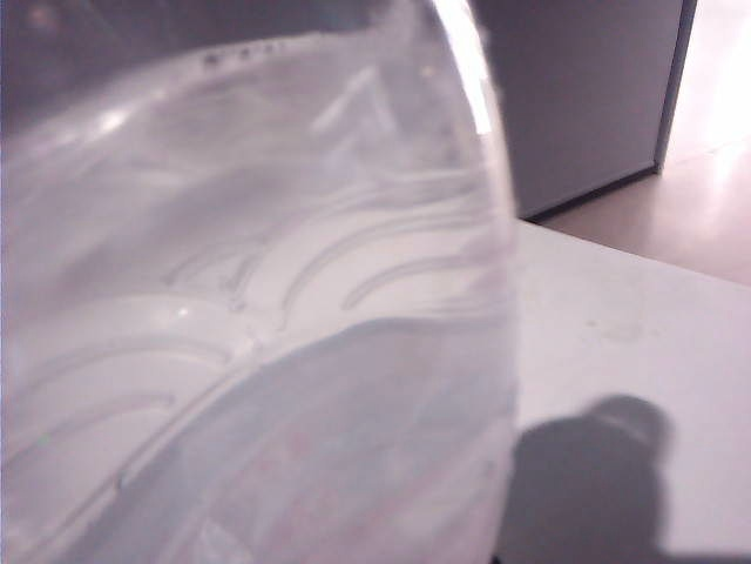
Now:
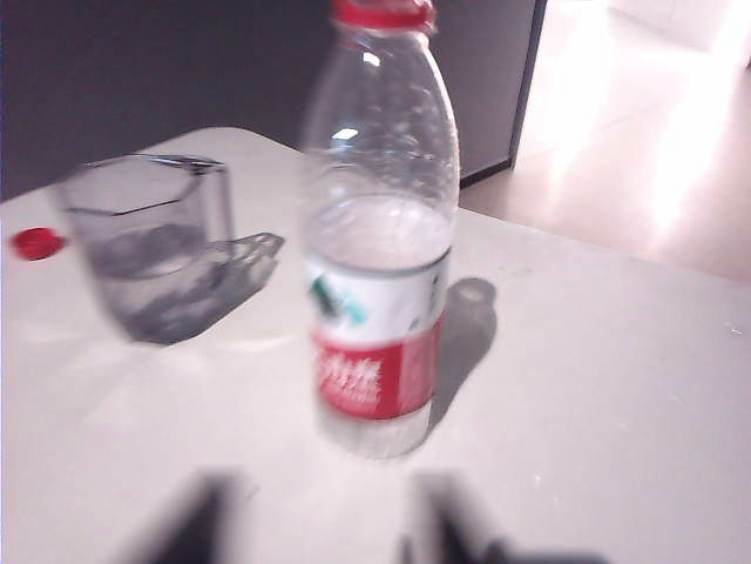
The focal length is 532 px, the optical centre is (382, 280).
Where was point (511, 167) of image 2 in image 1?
[657, 173]
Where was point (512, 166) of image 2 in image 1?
[658, 172]
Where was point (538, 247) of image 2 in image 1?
[657, 292]
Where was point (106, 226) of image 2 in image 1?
out of view
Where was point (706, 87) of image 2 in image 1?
out of view
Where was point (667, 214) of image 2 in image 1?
out of view
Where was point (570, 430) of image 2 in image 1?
out of view
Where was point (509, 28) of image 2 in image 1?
[654, 14]
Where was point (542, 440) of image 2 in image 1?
out of view
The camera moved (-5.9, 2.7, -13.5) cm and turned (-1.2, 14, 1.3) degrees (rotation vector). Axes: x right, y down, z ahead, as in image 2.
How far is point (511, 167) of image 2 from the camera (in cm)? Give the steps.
Match in image 1: (657, 173)
Lens distortion: small
Corrected for the turn = (657, 173) rotated by (1.2, -14, -1.3) degrees = (507, 167)
Parallax in x = 507 - 511 = -4 px, too small to triangulate
Estimated depth: about 261.2 cm
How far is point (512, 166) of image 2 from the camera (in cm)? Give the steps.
Match in image 1: (658, 172)
Lens distortion: small
Corrected for the turn = (658, 172) rotated by (1.2, -14, -1.3) degrees = (507, 166)
Parallax in x = 507 - 512 = -5 px, too small to triangulate
Estimated depth: about 260.6 cm
